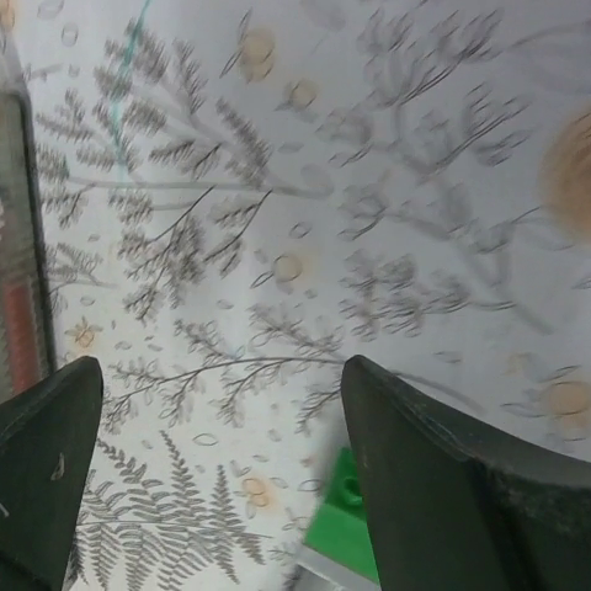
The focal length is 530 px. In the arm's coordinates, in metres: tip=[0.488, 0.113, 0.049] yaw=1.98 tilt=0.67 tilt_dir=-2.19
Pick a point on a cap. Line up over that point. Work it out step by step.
Cap: pixel (345, 511)
Going straight down, the gripper lands at: (270, 318)
Error right in the picture ≈ 0.035 m
Error up in the picture ≈ -0.049 m
Picture right, in the arm's axes = (cos(yaw), sin(yaw)) = (cos(1.98), sin(1.98)) = (-0.398, 0.917)
Picture up, in the arm's axes = (-sin(yaw), cos(yaw)) = (-0.917, -0.398)
Move = error right × picture right + error up × picture up = 0.035 × (-0.398, 0.917) + (-0.049) × (-0.917, -0.398) = (0.031, 0.052) m
Goal = tip + move = (0.488, 0.113) + (0.031, 0.052) = (0.519, 0.165) m
Distance to move = √(0.031² + 0.052²) = 0.061 m
Lined up already (within 0.02 m)? 0.061 ≥ 0.02, so no
